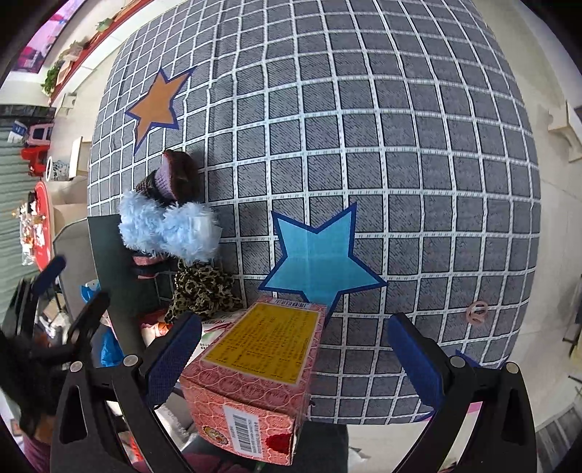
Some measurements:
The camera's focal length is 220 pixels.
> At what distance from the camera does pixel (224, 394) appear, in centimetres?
around 10.4 cm
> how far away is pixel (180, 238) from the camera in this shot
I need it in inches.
around 7.9 in
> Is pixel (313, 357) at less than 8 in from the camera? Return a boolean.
true
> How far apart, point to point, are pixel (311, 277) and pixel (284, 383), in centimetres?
around 12.7 cm
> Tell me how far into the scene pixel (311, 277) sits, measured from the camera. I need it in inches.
around 9.1 in
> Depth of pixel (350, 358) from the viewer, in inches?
around 9.4 in
